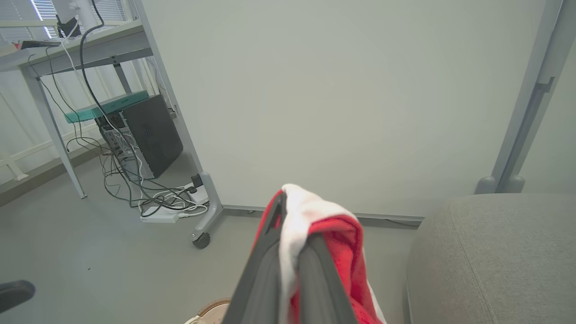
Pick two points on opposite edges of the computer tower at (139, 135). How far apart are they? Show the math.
Real size ≈ 47.3 cm
Edge pixels: (128, 106), (157, 177)
Apparent size = √((157 − 128)² + (177 − 106)²) = 77 px
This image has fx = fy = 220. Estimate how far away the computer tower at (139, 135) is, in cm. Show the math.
Distance = focal length × real size ÷ apparent size = 220 × 47.3 ÷ 77 = 135.1 cm
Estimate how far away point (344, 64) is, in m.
0.562
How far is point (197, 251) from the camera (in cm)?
85.6
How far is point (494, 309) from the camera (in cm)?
24.5
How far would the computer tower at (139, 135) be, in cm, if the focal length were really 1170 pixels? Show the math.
Distance = focal length × real size ÷ apparent size = 1170 × 47.3 ÷ 77 = 718.7 cm
